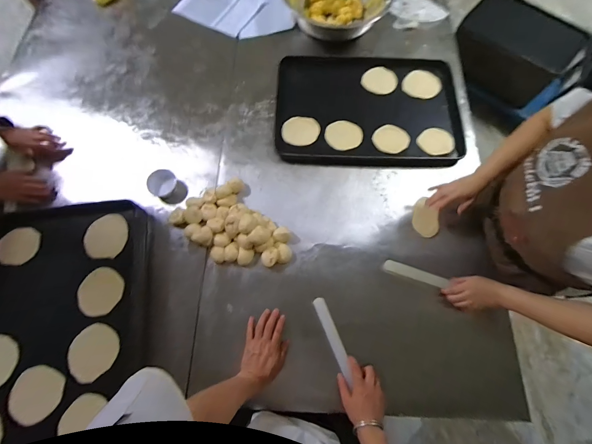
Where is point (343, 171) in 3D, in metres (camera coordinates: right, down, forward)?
(0.143, -0.150, 0.848)

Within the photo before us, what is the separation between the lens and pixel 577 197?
0.495 meters

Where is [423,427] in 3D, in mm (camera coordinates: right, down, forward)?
(562, 902, 1264)

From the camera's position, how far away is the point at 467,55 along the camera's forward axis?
1626 mm

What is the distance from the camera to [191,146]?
0.861 meters

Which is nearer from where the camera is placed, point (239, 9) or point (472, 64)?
point (239, 9)

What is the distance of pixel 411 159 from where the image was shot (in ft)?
2.750

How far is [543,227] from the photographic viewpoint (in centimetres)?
54.8

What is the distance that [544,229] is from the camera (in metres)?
0.548

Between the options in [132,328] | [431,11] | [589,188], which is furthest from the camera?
[431,11]

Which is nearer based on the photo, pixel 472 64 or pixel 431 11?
pixel 431 11

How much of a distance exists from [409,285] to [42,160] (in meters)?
1.105

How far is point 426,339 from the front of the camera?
0.762 meters

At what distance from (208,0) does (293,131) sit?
68.6 centimetres

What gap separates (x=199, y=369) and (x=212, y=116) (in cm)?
72.7

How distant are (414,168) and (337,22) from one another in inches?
24.29

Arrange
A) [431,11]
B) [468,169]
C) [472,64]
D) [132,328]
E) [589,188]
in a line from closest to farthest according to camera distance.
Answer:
[589,188] < [132,328] < [468,169] < [431,11] < [472,64]

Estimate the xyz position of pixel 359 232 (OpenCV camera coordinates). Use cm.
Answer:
(18.0, 2.9, 80.8)

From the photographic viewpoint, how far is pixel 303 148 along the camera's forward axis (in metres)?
0.867

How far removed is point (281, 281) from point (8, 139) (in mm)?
862

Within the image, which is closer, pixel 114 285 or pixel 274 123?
pixel 114 285

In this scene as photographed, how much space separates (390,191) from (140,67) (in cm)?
93.2

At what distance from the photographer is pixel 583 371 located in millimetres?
1309
